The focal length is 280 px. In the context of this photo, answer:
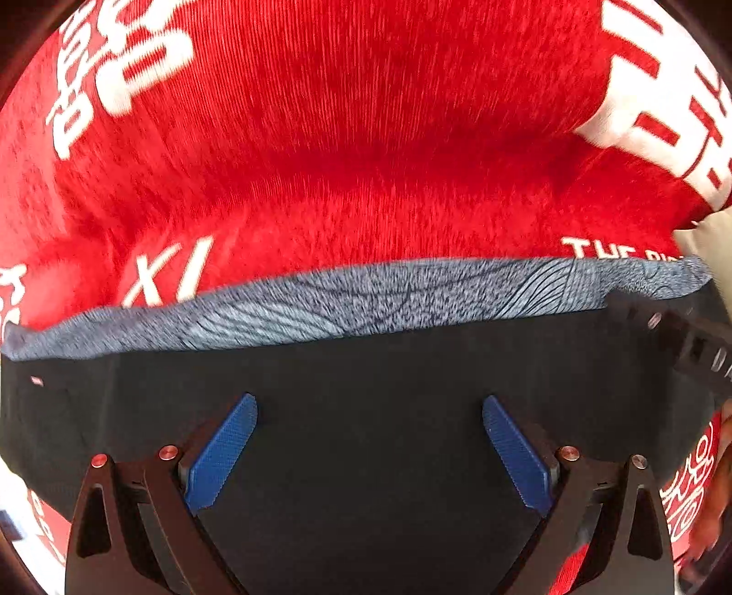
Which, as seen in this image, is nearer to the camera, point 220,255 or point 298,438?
point 298,438

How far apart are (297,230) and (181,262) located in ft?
0.306

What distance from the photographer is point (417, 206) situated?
0.182m

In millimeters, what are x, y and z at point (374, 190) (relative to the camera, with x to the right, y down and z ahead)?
(5, -83, 185)

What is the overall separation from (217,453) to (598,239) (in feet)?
0.920

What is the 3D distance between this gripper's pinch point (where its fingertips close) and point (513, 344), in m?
0.082

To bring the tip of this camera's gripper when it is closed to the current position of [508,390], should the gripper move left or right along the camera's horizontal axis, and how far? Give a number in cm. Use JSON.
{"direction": "right", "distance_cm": 7.3}

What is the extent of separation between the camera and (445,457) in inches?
4.58

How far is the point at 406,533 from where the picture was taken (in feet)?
0.333

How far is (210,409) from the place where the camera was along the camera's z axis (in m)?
0.124

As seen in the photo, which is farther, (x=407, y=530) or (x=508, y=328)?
(x=508, y=328)

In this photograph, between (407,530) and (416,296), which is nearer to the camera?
(407,530)

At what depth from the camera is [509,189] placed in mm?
182

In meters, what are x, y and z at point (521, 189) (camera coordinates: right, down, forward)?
(0.118, -0.093, 0.181)

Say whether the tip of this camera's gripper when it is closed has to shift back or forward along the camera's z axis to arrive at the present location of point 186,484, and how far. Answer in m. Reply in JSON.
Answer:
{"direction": "back", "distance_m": 0.076}

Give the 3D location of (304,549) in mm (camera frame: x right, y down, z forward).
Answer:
(-31, 117, 100)

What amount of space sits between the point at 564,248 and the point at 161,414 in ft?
0.936

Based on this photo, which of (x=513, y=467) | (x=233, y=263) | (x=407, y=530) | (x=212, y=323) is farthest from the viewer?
(x=233, y=263)

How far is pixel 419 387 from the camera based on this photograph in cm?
13.1

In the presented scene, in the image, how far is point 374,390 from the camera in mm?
131

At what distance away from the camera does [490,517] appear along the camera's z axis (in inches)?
3.96

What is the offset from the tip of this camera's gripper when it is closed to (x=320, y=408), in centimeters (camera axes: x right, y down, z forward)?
(-2.2, 1.2, -0.3)

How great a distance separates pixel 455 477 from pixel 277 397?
0.307 feet

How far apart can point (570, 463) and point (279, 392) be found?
12.5cm

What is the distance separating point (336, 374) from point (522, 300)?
0.371 feet

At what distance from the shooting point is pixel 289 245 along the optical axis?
6.99 inches

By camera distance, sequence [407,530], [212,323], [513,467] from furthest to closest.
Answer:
[212,323]
[407,530]
[513,467]
